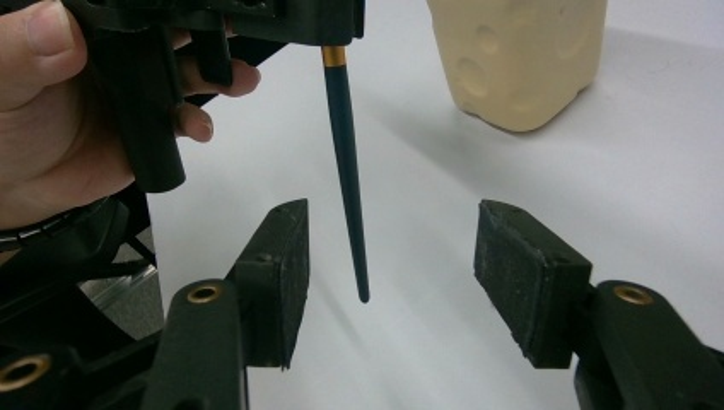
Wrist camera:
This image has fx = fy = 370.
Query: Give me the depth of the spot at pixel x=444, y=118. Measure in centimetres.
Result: Looks like 30.0 centimetres.
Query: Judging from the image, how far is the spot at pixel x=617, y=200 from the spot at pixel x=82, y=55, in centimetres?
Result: Approximately 25.3 centimetres.
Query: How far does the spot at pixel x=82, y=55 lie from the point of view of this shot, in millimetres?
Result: The depth is 123 millimetres.
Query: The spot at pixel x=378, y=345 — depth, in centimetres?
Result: 20.9 centimetres or so.
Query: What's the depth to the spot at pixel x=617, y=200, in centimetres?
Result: Depth: 20.4 centimetres.
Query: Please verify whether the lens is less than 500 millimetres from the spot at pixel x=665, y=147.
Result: Yep
